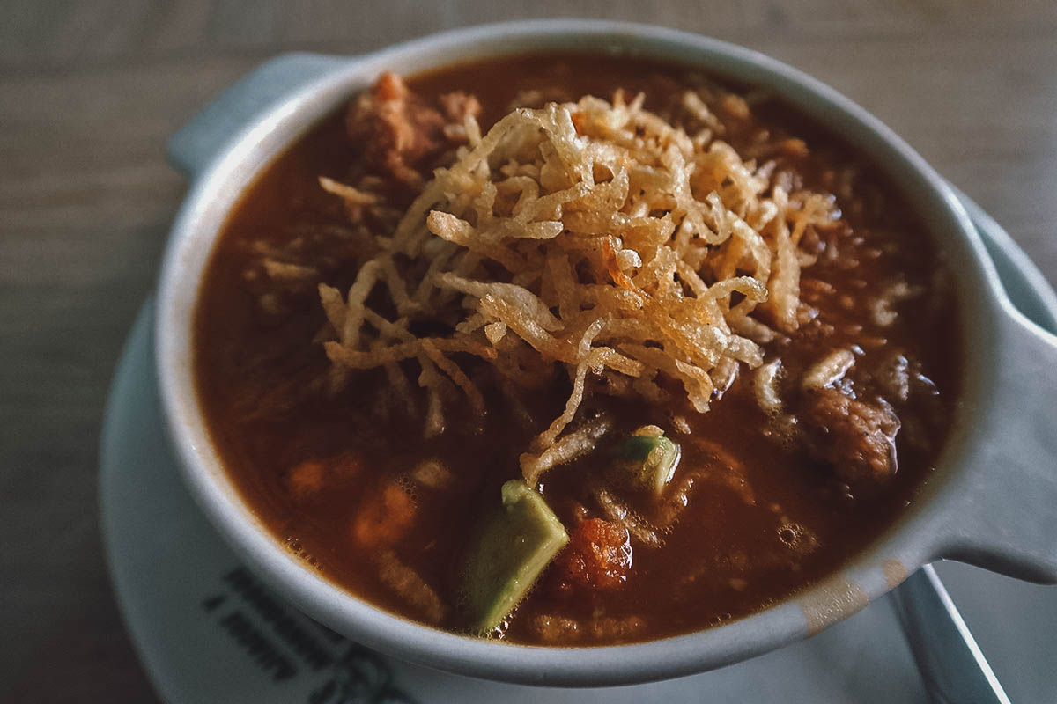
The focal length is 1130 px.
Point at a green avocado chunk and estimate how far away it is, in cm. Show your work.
Pixel: (511, 554)
Edge pixels: (476, 629), (538, 493)
Size in the image = sqrt((538 - 476)**2 + (629 - 493)**2) = 149 px
Actual size ~ 2.1 cm
Distance = focal length * actual size / size in the image = 1130 * 2.1 / 149 = 15.9 cm
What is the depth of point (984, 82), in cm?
29.1
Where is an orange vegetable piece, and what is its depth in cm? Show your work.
Pixel: (595, 556)
Edge pixels: (559, 585), (627, 532)
Size in the image = sqrt((627 - 559)**2 + (585 - 532)**2) = 86 px
Actual size ~ 1.2 cm
Distance = focal length * actual size / size in the image = 1130 * 1.2 / 86 = 15.8 cm
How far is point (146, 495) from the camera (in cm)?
19.1
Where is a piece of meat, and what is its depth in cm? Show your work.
Pixel: (406, 128)
Edge pixels: (345, 131), (479, 113)
Size in the image = sqrt((479 - 345)**2 + (131 - 113)**2) = 135 px
Actual size ~ 2.6 cm
Distance = focal length * actual size / size in the image = 1130 * 2.6 / 135 = 21.8 cm
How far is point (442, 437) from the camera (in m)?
0.178
